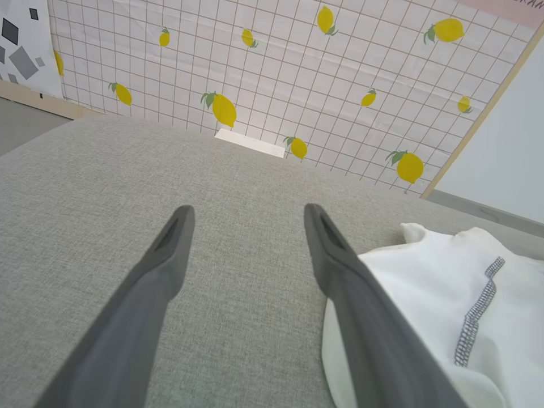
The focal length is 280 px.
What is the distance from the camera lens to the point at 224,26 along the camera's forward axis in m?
0.700

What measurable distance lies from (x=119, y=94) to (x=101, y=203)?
80.0 centimetres

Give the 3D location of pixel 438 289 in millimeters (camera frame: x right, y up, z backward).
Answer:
(129, -66, -231)

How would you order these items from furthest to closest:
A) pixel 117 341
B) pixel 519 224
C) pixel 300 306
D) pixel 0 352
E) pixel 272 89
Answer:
pixel 519 224
pixel 272 89
pixel 300 306
pixel 0 352
pixel 117 341

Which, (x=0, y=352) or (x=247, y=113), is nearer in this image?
(x=0, y=352)

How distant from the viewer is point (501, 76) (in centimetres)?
71.7

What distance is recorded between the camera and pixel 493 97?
0.746m

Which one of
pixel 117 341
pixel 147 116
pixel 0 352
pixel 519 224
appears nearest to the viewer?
pixel 117 341

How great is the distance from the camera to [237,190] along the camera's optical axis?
0.932 feet

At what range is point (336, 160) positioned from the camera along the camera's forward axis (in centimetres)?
89.9

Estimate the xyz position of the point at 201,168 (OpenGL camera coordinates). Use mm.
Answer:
(-78, 41, -299)

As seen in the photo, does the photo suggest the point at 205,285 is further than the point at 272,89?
No

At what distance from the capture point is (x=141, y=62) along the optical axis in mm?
772

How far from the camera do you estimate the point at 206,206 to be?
251 millimetres

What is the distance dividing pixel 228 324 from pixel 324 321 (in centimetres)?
6.5

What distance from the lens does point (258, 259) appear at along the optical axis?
0.716 ft

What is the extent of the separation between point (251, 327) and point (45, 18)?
1067mm

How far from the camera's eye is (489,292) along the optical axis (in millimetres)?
247

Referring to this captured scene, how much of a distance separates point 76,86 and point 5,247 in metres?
0.922

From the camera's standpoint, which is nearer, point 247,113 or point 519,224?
point 247,113

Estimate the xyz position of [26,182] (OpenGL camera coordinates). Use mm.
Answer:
(-225, 19, -224)

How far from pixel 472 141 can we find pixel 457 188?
0.631 ft

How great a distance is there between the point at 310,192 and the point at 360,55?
57.4cm
